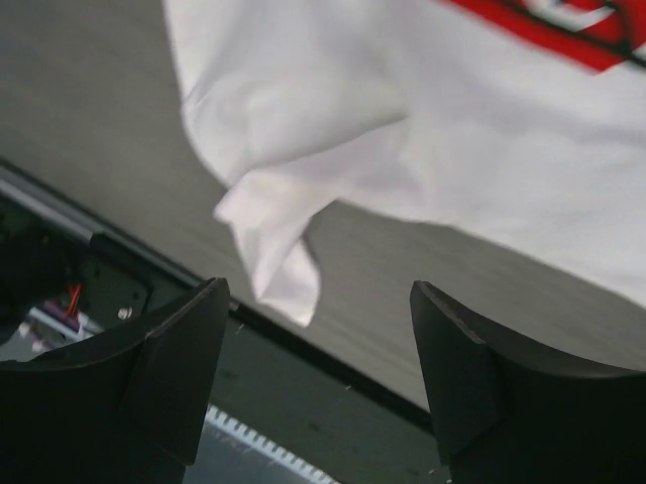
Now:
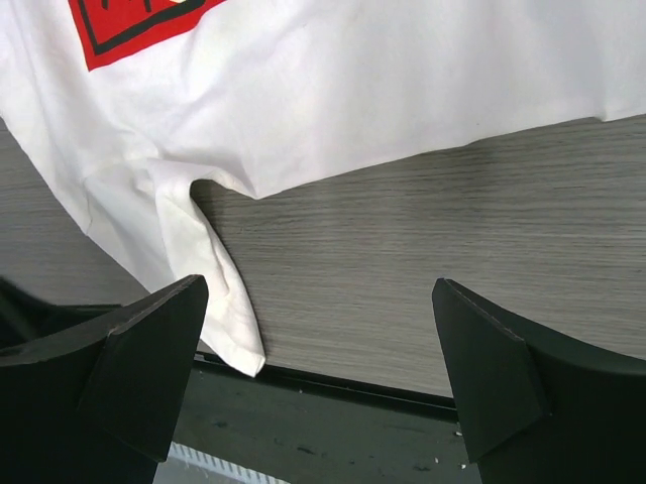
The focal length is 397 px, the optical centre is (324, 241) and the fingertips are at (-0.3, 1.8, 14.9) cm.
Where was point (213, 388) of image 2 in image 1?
[251, 349]
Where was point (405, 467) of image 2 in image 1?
[399, 468]
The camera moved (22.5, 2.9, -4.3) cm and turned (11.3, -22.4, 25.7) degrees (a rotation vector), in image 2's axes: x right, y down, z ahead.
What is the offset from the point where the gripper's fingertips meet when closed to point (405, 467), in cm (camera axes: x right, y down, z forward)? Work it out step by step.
Match in image 1: (399, 468)
Lens distortion: small
Without the rotation = (399, 468) rotated by (-11.3, 22.4, -25.7) degrees = (774, 539)
Parallax in x = 774 - 405 = 369 px
Pixels from centre = 774 - 324 = 450 px
Depth = (focal length × move right - pixels from centre × move ahead) / parallax = (397 × 22.5 - 450 × (-4.3)) / 369 = (8932.5 - (-1935)) / 369 = 10867.5 / 369 = 29.5 cm
Right of the camera ≈ 6.1 cm
Down from the camera ≈ 17.0 cm
From the fingertips = (right, down, depth) - fingertips = (6.1, 17.0, 29.5) - (-0.3, 1.8, 14.9) = (6.4, 15.2, 14.6) cm
Between the fingers? no
